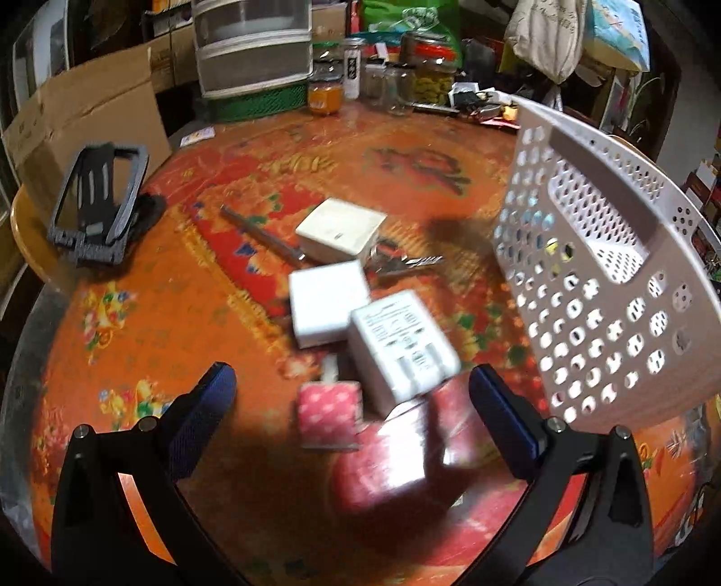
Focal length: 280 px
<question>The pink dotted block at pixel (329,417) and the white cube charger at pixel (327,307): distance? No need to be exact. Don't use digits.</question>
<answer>Six centimetres.</answer>
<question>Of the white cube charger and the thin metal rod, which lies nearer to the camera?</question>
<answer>The white cube charger.</answer>
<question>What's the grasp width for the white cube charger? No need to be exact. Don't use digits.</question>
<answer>Four centimetres.</answer>
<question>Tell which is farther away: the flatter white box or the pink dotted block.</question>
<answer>The flatter white box.</answer>
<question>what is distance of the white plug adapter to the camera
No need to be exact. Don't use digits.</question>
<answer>Eleven centimetres.</answer>
